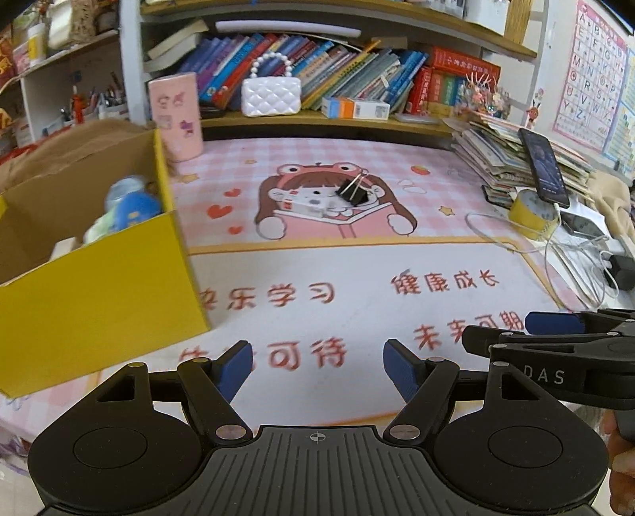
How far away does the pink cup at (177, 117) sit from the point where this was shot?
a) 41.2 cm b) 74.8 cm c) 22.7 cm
a

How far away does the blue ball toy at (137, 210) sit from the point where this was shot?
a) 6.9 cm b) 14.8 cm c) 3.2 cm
b

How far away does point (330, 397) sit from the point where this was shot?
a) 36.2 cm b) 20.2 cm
b

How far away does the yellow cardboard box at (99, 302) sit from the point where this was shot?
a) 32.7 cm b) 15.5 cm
b

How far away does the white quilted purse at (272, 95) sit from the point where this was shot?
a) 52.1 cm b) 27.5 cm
a

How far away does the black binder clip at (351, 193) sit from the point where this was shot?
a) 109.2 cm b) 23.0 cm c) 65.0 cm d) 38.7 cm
d

